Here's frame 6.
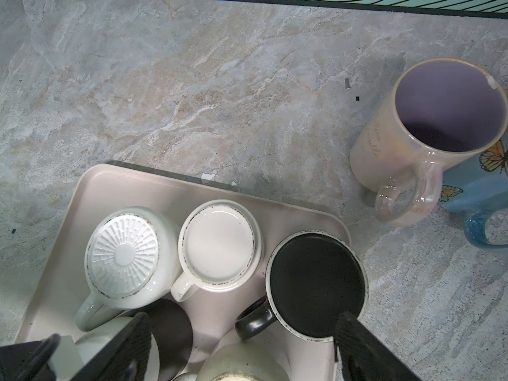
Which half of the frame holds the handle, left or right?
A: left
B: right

B

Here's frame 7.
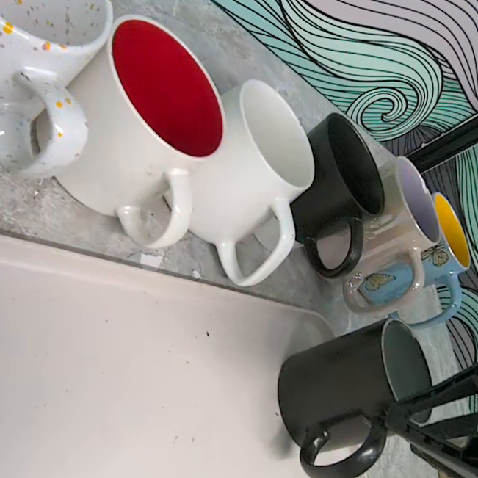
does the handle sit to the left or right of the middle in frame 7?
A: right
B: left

B

